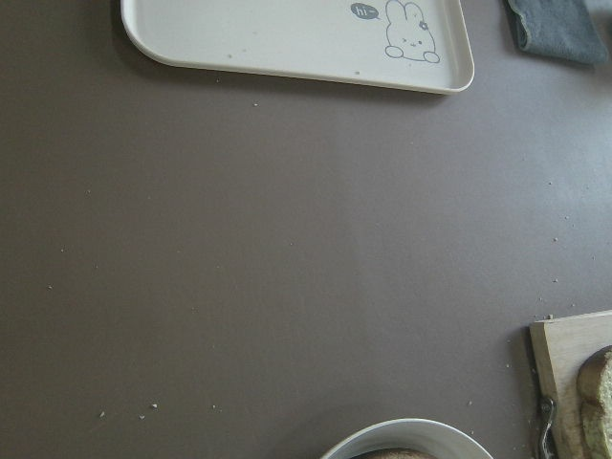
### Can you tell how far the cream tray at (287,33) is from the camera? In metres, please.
approximately 0.363 metres

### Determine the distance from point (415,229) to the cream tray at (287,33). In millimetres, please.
approximately 191 millimetres

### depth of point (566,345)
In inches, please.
approximately 14.7 inches

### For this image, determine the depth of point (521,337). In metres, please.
approximately 0.380 metres

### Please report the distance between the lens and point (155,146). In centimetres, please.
approximately 30.1 centimetres

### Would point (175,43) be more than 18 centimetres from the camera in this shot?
yes

